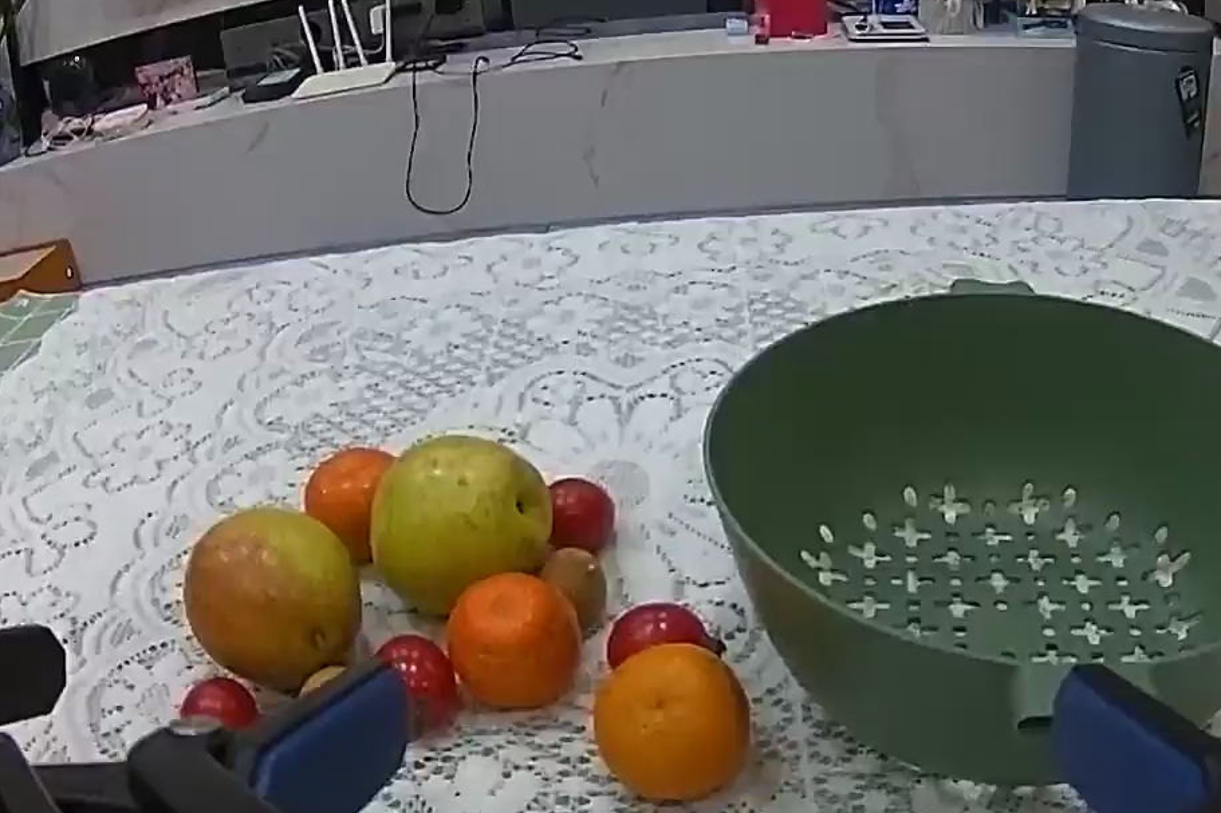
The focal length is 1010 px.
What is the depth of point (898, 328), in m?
0.373
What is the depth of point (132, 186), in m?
1.778
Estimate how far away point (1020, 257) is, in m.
0.614
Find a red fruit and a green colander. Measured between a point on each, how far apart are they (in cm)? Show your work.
Red fruit: pixel (664, 620), depth ≈ 31.9 cm
Green colander: pixel (968, 493), depth ≈ 39.3 cm
Offset across the image ≈ 12.1 cm
Depth offset = 39.3 - 31.9 = 7.4 cm
Total distance = √(offset across the image² + depth offset²) = √(12.1² + 7.4²) = 14.2 cm
